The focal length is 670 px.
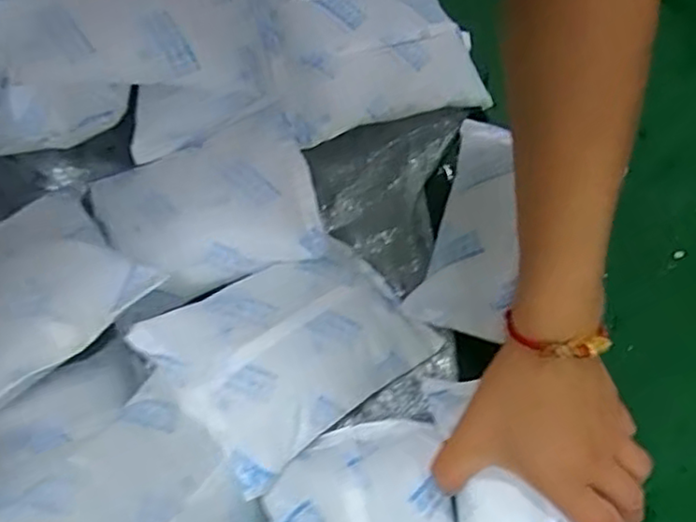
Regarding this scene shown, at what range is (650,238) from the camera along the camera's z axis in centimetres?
50.5

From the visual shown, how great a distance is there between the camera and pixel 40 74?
1.367 feet

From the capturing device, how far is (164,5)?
42.8cm

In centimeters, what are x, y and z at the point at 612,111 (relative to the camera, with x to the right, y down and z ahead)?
(12.3, -6.9, 30.1)

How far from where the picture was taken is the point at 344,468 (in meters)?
0.388

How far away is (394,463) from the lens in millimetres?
394

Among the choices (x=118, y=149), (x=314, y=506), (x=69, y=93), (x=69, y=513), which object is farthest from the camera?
(x=118, y=149)

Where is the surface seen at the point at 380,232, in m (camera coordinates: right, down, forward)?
(0.024, -0.021, 0.477)

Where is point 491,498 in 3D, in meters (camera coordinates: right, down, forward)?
(0.080, 0.131, 0.366)

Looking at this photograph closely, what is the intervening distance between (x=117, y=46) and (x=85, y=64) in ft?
0.071

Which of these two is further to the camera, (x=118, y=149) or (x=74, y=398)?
(x=118, y=149)

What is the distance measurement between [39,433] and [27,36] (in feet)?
0.772

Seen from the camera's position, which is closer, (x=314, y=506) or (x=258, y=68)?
(x=314, y=506)

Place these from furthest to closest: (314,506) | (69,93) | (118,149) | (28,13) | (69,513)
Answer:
1. (118,149)
2. (69,93)
3. (28,13)
4. (314,506)
5. (69,513)

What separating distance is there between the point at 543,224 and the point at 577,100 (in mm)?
63

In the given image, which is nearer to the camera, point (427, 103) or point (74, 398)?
point (74, 398)

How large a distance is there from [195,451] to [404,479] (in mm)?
119

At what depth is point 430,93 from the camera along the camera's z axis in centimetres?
47.4

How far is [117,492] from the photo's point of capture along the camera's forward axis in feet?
1.127

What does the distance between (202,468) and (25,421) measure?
0.337 feet

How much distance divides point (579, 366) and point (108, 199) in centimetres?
33.2

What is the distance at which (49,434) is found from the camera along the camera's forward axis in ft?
1.270

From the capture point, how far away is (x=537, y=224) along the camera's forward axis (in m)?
0.333
